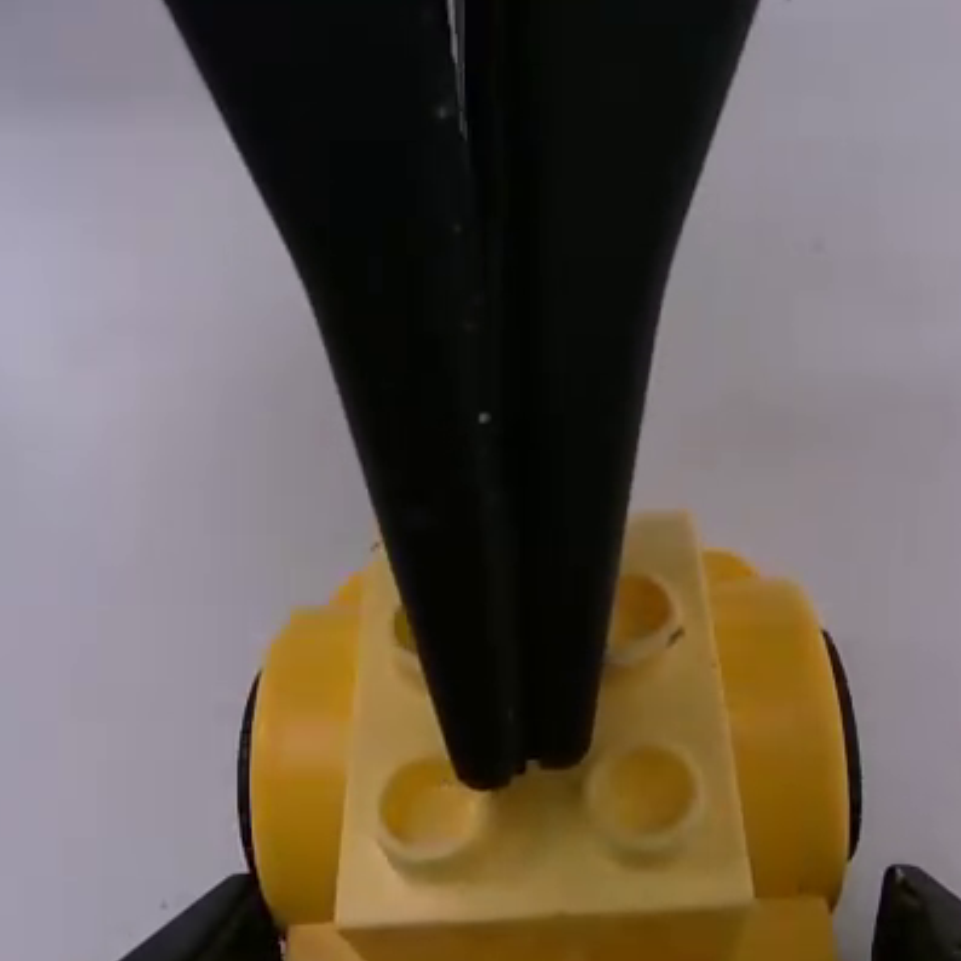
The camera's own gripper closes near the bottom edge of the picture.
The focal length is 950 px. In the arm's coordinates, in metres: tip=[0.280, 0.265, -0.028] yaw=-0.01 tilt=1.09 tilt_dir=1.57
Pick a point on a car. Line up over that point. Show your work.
Car: pixel (792, 751)
Where the gripper would land: (571, 925)
Offset right in the image ≈ 0.020 m
Offset up in the image ≈ 0.009 m
Image right, in the arm's axes = (cos(yaw), sin(yaw)) = (cos(-0.01), sin(-0.01)) = (1.000, -0.010)
Image up, in the arm's axes = (-sin(yaw), cos(yaw)) = (0.010, 1.000)
Move = offset right × image right + offset up × image up = 0.020 × (1.000, -0.010) + 0.009 × (0.010, 1.000) = (0.020, 0.009) m
Target = tip + move = (0.280, 0.265) + (0.020, 0.009) = (0.300, 0.274) m
Length of the move = √(0.020² + 0.009²) = 0.022 m
Lined up before the move (within 0.02 m)? 0.022 ≥ 0.02, so no
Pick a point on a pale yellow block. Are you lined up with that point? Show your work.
Pale yellow block: pixel (536, 947)
Where the gripper would land: (571, 925)
Offset right in the image ≈ -0.002 m
Offset up in the image ≈ -0.008 m
Image right, in the arm's axes = (cos(yaw), sin(yaw)) = (cos(-0.01), sin(-0.01)) = (1.000, -0.010)
Image up, in the arm's axes = (-sin(yaw), cos(yaw)) = (0.010, 1.000)
Move = offset right × image right + offset up × image up = -0.002 × (1.000, -0.010) + (-0.008) × (0.010, 1.000) = (-0.002, -0.008) m
Target = tip + move = (0.280, 0.265) + (-0.002, -0.008) = (0.278, 0.257) m
Length of the move = √((-0.002)² + (-0.008)²) = 0.008 m
Lined up (within 0.02 m)? 0.008 < 0.02, so yes
